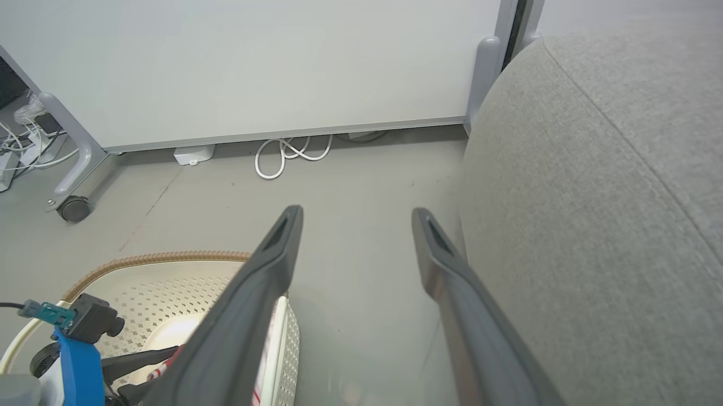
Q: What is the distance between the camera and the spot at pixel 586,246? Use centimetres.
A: Roughly 13.9 cm
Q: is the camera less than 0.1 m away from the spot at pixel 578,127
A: No
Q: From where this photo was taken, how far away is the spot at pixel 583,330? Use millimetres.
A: Roughly 130 mm
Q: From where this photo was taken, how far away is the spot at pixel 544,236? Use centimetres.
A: Roughly 17.0 cm
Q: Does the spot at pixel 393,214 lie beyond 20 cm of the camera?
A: Yes
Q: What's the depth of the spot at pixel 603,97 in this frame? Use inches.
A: Roughly 6.5 in
